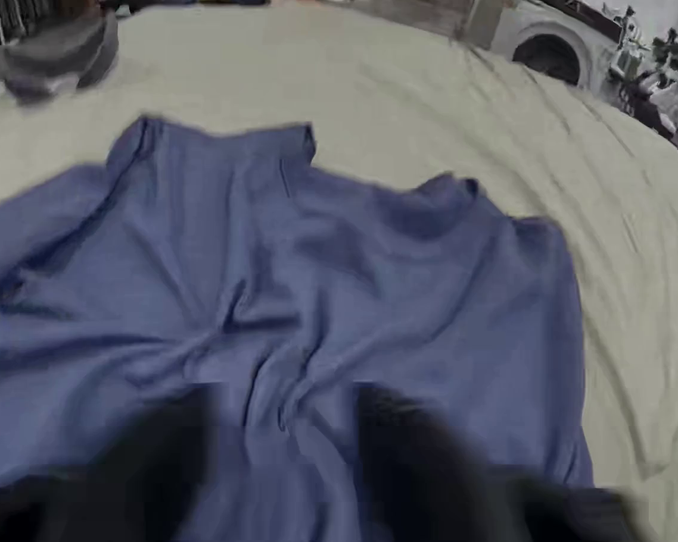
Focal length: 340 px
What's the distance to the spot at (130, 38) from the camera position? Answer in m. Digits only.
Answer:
0.399
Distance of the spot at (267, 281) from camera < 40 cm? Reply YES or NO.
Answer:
YES.
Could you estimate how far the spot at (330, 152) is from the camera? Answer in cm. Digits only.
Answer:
28.2
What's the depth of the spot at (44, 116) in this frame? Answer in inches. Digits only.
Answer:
9.7
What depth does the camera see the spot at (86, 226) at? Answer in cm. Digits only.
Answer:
18.9
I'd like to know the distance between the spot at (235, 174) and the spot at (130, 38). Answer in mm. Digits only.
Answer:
447
